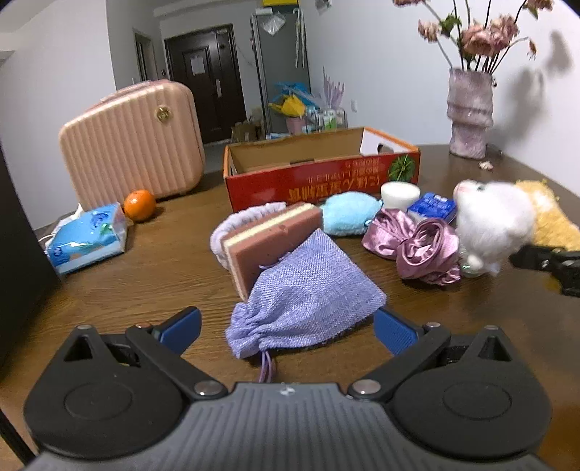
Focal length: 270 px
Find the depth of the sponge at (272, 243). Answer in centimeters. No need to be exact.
25 cm
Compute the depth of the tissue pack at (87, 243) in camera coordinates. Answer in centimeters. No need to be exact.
33 cm
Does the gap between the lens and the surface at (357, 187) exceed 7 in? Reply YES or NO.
YES
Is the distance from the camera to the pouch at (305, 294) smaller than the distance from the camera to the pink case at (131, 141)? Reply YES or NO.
YES
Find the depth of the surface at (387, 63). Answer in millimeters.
1178 mm
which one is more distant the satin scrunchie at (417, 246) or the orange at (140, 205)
the orange
